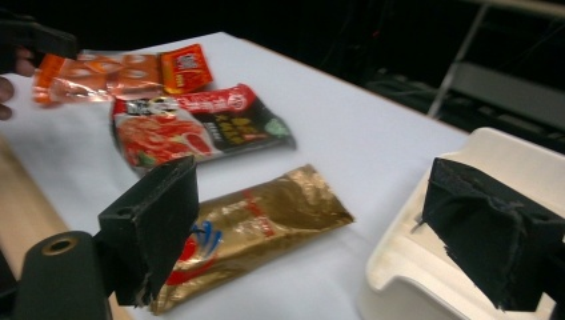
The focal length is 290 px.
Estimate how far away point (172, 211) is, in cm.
7.6
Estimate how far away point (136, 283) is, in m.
0.07
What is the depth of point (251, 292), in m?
0.24
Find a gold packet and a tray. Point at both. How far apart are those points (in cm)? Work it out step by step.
Gold packet: pixel (253, 226), depth ≈ 25.6 cm
Tray: pixel (425, 266), depth ≈ 27.1 cm
Gap in the image plane ≈ 16.6 cm
Depth gap = 27.1 - 25.6 = 1.5 cm
Straight-line distance = √(gap in the image plane² + depth gap²) = √(16.6² + 1.5²) = 16.7 cm
